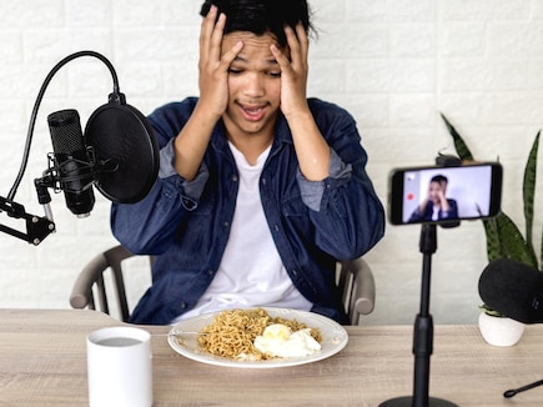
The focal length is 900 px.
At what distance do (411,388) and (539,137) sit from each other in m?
1.40

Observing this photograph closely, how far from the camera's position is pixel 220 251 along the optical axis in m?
2.24

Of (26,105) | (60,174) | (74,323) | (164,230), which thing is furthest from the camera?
(26,105)

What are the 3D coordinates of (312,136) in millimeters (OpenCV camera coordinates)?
(95, -154, 2080)

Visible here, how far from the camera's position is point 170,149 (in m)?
2.12

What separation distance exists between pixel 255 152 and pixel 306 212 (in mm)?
209

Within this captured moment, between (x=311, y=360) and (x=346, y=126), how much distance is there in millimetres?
892

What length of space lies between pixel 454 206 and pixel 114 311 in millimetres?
1836

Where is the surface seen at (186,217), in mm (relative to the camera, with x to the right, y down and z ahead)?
(-214, 36, 2261)

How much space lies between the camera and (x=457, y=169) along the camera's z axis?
130 centimetres

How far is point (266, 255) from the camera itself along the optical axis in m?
2.29

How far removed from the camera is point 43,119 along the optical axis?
2.62 m

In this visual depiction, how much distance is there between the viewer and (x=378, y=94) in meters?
2.64

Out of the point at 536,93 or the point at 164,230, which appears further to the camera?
the point at 536,93

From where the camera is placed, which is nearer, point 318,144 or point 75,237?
point 318,144

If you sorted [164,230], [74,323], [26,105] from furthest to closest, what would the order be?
[26,105] → [164,230] → [74,323]

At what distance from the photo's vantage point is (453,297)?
2791 mm

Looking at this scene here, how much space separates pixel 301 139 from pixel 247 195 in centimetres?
27

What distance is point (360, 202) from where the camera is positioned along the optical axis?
2.13 meters

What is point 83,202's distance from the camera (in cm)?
140

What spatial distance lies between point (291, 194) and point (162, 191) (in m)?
0.33

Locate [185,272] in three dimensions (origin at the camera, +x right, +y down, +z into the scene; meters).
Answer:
(-0.22, 0.18, 2.27)

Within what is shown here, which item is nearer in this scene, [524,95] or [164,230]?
[164,230]
